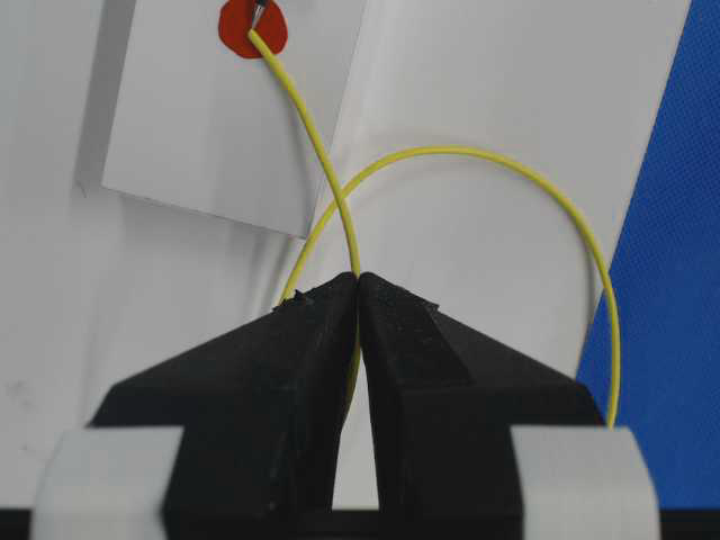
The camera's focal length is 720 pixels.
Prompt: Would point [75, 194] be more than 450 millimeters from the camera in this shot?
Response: No.

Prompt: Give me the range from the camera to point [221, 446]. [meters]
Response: Approximately 0.067 meters.

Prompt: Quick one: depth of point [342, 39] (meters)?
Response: Approximately 0.179 meters.

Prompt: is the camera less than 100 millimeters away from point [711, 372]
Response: No.

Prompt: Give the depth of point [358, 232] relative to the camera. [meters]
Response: Approximately 0.215 meters.

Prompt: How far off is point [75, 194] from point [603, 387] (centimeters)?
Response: Approximately 17.3 centimeters.

